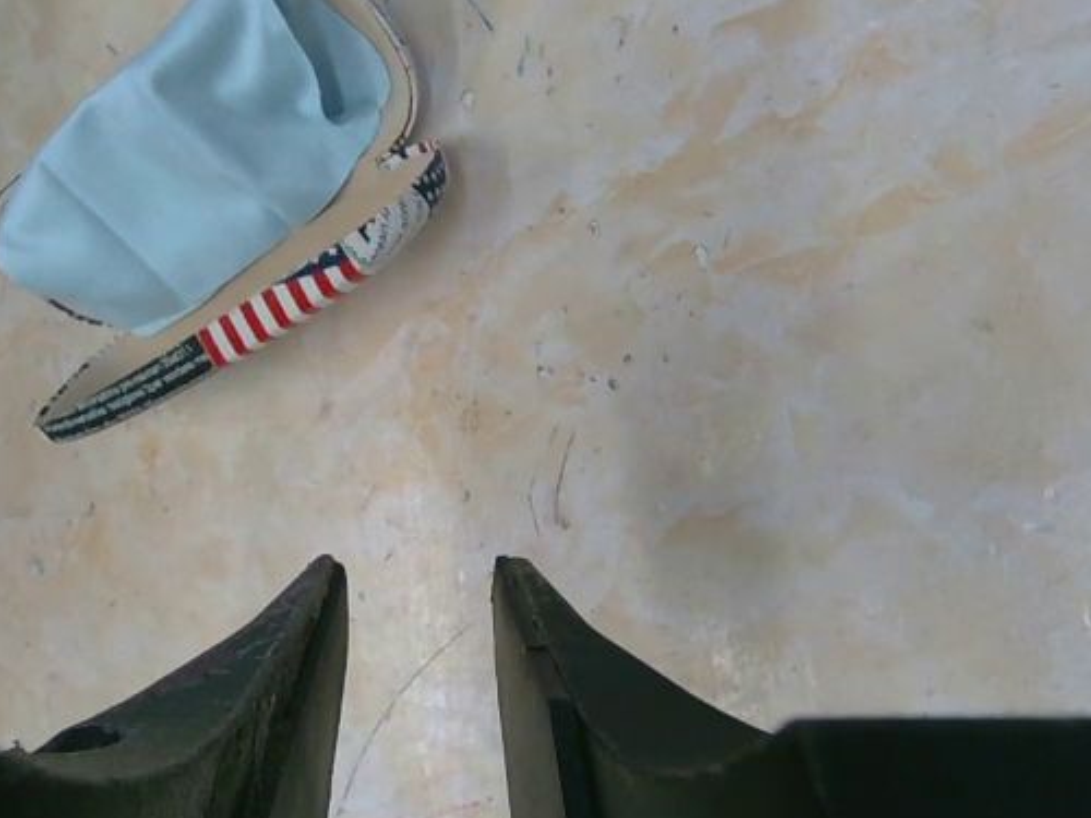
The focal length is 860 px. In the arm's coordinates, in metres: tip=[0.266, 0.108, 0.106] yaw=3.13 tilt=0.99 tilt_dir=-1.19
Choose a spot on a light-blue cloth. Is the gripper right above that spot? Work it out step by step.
Light-blue cloth: at (219, 142)
Where the gripper would land: (605, 534)
Error right in the image: about -0.099 m
Error up in the image: about 0.111 m
Image right, in the arm's axes = (cos(yaw), sin(yaw)) = (cos(3.13), sin(3.13)) = (-1.000, 0.012)
Image up, in the arm's axes = (-sin(yaw), cos(yaw)) = (-0.012, -1.000)
Move = error right * image right + error up * image up = -0.099 * (-1.000, 0.012) + 0.111 * (-0.012, -1.000) = (0.098, -0.112) m
New position = tip + move = (0.266, 0.108) + (0.098, -0.112) = (0.364, -0.004) m
Distance to move = sqrt(0.098^2 + (-0.112)^2) = 0.149 m
Lined up (within 0.02 m)? 0.149 >= 0.02, so no
